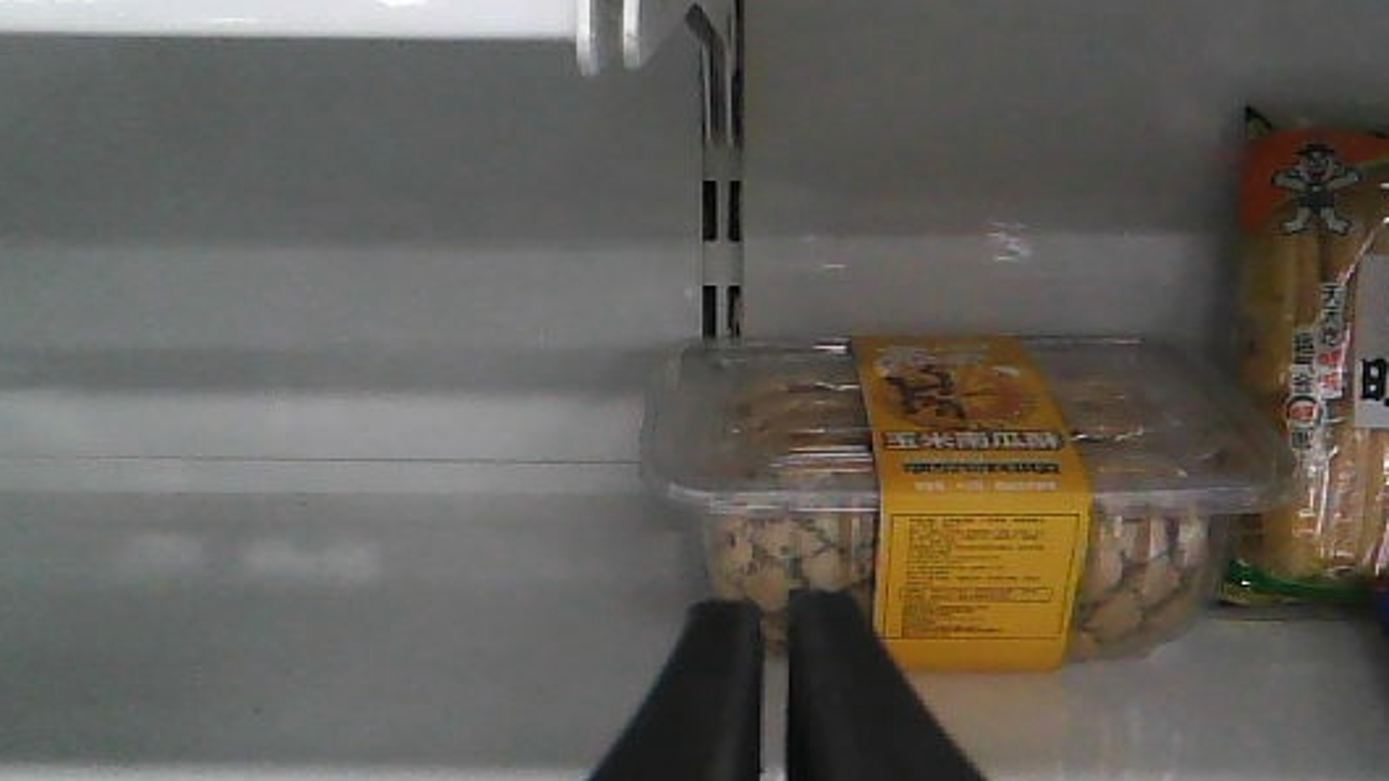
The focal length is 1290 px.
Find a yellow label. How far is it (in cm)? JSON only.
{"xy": [963, 488], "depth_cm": 45.2}
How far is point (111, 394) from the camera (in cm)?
60.7
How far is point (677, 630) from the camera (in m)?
0.532
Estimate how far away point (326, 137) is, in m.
0.563
